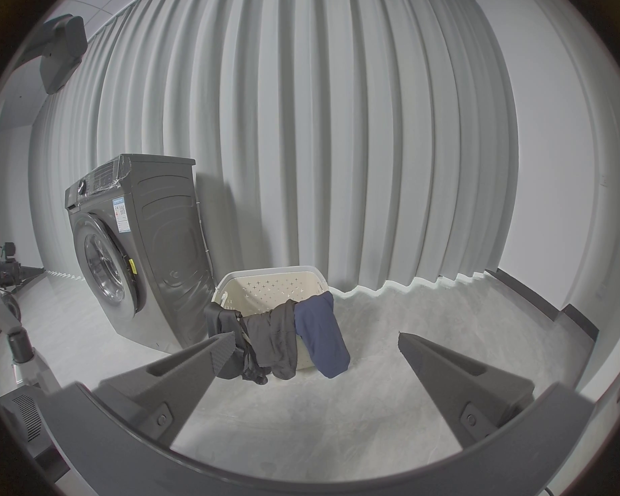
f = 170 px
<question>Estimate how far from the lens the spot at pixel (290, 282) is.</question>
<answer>The depth of the spot at pixel (290, 282) is 29.3 in.</answer>
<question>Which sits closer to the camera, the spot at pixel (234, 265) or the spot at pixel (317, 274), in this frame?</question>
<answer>Comparing the spot at pixel (234, 265) and the spot at pixel (317, 274), the smaller distance from the camera belongs to the spot at pixel (317, 274).</answer>
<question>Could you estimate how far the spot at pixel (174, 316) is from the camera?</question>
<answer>Relative to the camera, the spot at pixel (174, 316) sits at a depth of 22.3 in.</answer>
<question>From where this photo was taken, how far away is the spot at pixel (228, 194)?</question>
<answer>The photo places the spot at pixel (228, 194) at a depth of 35.9 in.</answer>
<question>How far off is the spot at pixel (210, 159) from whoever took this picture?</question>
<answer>The spot at pixel (210, 159) sits 32.4 in from the camera.</answer>
